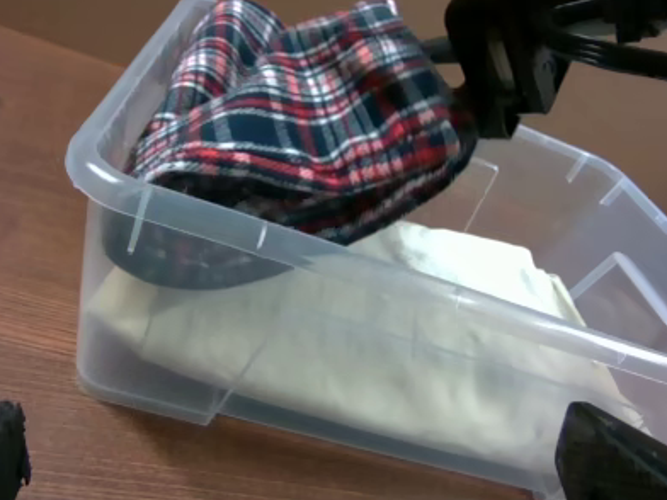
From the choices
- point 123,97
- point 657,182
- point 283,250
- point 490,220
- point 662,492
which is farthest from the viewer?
point 657,182

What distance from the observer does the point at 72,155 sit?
7.60 inches

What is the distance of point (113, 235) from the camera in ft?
0.683

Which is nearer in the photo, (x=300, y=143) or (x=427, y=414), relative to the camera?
(x=300, y=143)

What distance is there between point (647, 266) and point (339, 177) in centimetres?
29.9

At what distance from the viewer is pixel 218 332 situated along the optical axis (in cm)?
24.5

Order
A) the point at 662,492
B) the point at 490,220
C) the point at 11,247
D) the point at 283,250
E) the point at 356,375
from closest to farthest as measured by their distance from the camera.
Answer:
the point at 662,492
the point at 283,250
the point at 356,375
the point at 11,247
the point at 490,220

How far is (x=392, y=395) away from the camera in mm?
280

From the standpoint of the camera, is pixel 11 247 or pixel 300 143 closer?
pixel 300 143

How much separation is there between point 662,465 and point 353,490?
243 millimetres

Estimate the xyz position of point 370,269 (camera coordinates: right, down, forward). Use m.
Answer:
(0.013, 0.007, 0.212)

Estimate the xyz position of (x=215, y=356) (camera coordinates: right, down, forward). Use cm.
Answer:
(-5.5, 4.9, 25.4)

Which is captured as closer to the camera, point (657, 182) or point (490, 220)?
point (490, 220)

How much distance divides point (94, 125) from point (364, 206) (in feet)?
0.380

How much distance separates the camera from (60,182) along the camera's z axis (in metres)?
0.379

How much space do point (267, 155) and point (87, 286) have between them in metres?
0.096

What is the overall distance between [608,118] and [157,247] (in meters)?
0.612

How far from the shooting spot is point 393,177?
0.761ft

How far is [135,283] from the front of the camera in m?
0.227

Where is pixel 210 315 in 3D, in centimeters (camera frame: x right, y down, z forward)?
(-5.4, 2.8, 23.7)

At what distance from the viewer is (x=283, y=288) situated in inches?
8.92

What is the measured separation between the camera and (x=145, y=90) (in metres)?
0.264

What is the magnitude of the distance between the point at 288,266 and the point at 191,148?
0.198 feet
